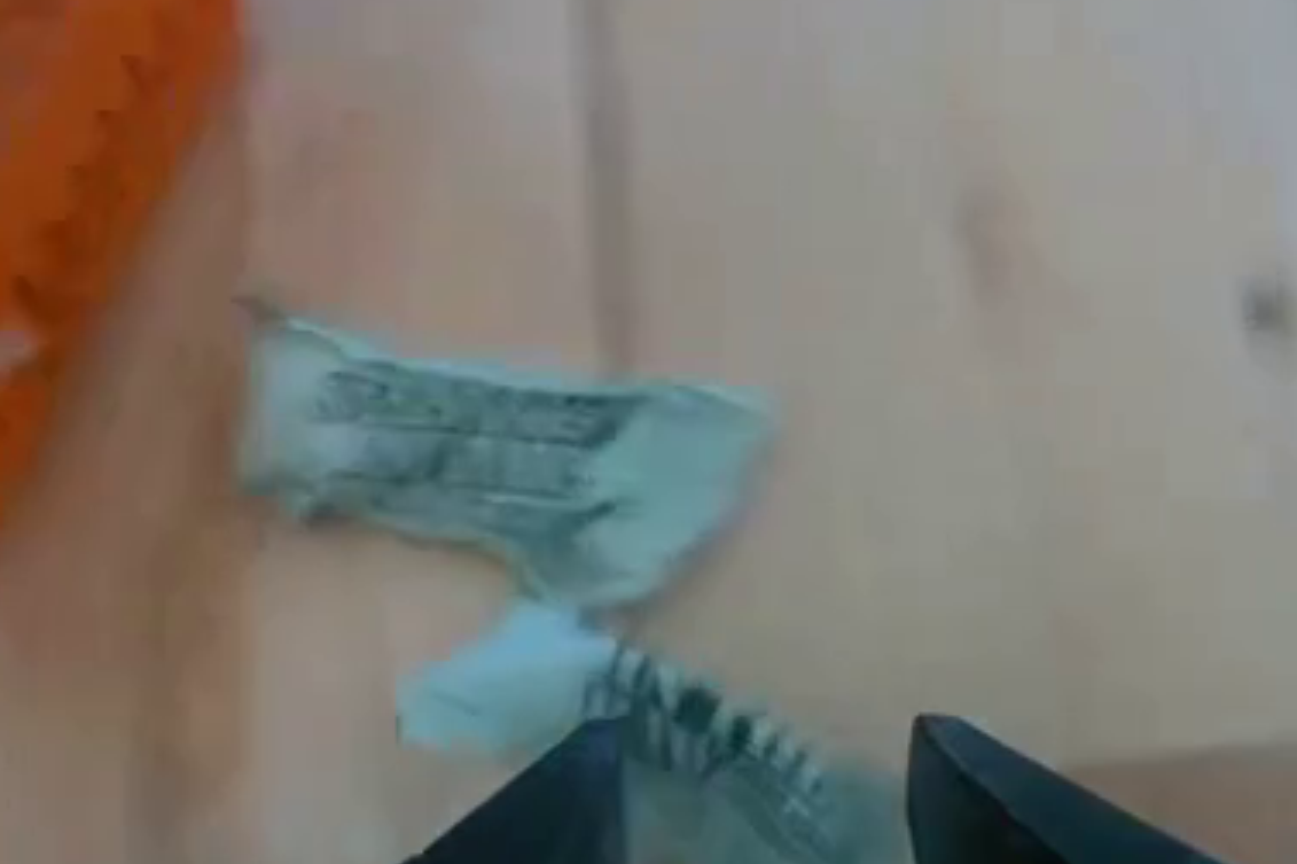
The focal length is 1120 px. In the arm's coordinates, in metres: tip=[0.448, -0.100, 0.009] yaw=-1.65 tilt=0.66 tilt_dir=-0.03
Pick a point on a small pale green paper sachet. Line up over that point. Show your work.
Small pale green paper sachet: pixel (724, 783)
Spot straight below the gripper: (781, 769)
Error right in the image ≈ -0.006 m
Error up in the image ≈ -0.001 m
Image right, in the arm's axes = (cos(yaw), sin(yaw)) = (cos(-1.65), sin(-1.65)) = (-0.079, -0.997)
Image up, in the arm's axes = (-sin(yaw), cos(yaw)) = (0.997, -0.079)
Move = error right × image right + error up × image up = -0.006 × (-0.079, -0.997) + (-0.001) × (0.997, -0.079) = (-0.001, 0.006) m
Target = tip + move = (0.448, -0.100) + (-0.001, 0.006) = (0.447, -0.094) m
Distance to move = √((-0.001)² + 0.006²) = 0.006 m
Lined up before moving (within 0.02 m)? 0.006 < 0.02, so yes
